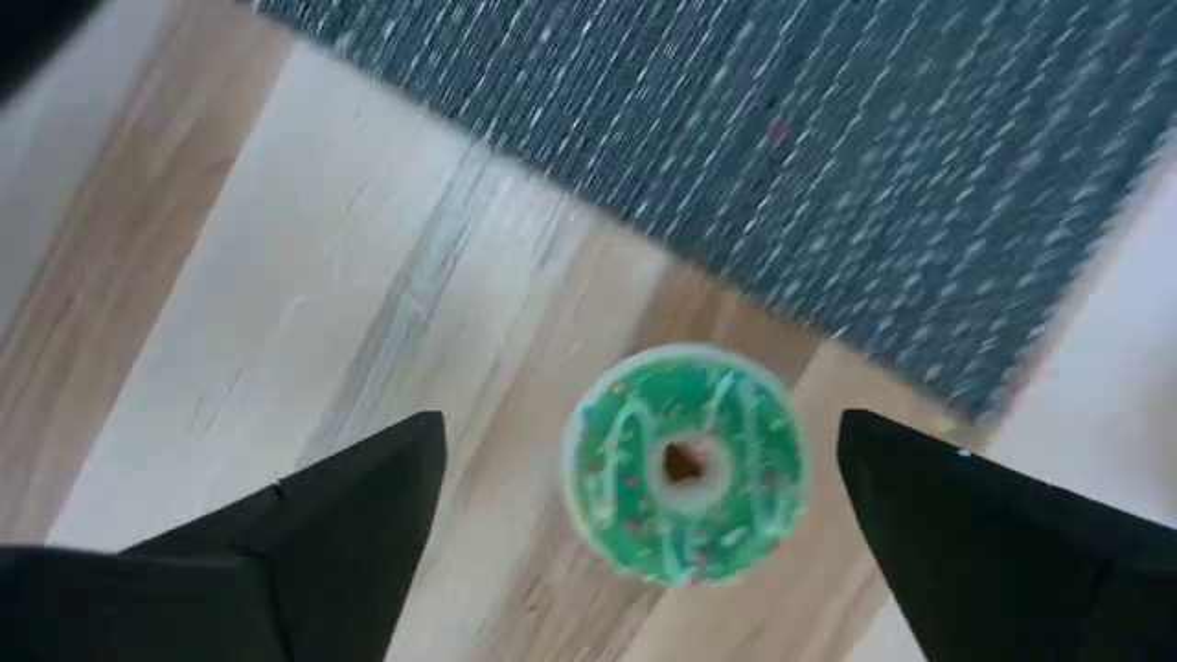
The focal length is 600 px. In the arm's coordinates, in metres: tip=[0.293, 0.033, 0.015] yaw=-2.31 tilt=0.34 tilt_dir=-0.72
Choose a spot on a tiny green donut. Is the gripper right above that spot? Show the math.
Tiny green donut: pixel (681, 530)
Where the gripper would land: (647, 440)
Offset right in the picture ≈ 0.006 m
Offset up in the picture ≈ -0.017 m
Picture right, in the arm's axes = (cos(yaw), sin(yaw)) = (cos(-2.31), sin(-2.31)) = (-0.674, -0.739)
Picture up, in the arm's axes = (-sin(yaw), cos(yaw)) = (0.739, -0.674)
Move = offset right · picture right + offset up · picture up = 0.006 · (-0.674, -0.739) + (-0.017) · (0.739, -0.674) = (-0.017, 0.007) m
Goal = tip + move = (0.293, 0.033) + (-0.017, 0.007) = (0.276, 0.040) m
Length of the move = √((-0.017)² + 0.007²) = 0.018 m
Lined up (within 0.02 m)? 0.018 < 0.02, so yes
